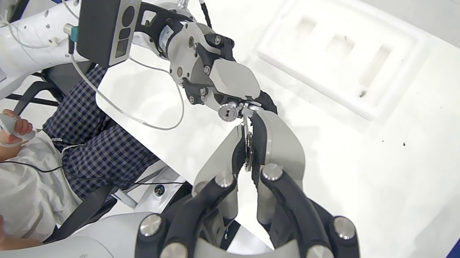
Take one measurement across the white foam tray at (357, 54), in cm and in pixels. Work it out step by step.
Real span ≈ 22.0 cm
Edges: (317, 90), (366, 4)
Span in the image = √((366 - 317)² + (90 - 4)²) = 99 px
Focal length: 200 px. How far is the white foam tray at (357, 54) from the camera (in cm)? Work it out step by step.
Depth = focal length · real span / span in the image = 200 · 22.0 / 99 = 44.4 cm
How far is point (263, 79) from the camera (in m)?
0.489
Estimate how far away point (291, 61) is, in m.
0.439
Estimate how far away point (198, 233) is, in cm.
6.4
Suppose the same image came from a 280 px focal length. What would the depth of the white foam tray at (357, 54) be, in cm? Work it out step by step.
Depth = focal length · real span / span in the image = 280 · 22.0 / 99 = 62.2 cm
